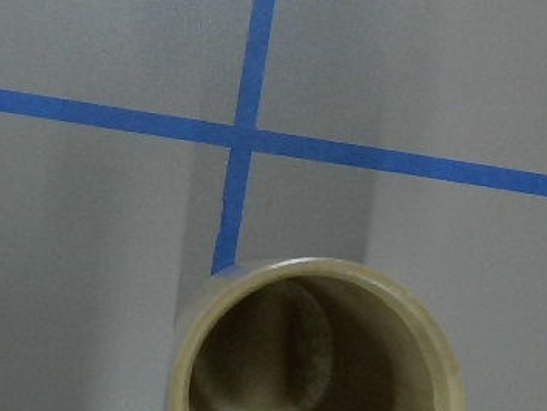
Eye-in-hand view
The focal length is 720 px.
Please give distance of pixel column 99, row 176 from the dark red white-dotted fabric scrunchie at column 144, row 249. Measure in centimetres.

I can't tell, because I don't see any dark red white-dotted fabric scrunchie.

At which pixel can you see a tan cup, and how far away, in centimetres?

column 318, row 400, 31.4 centimeters

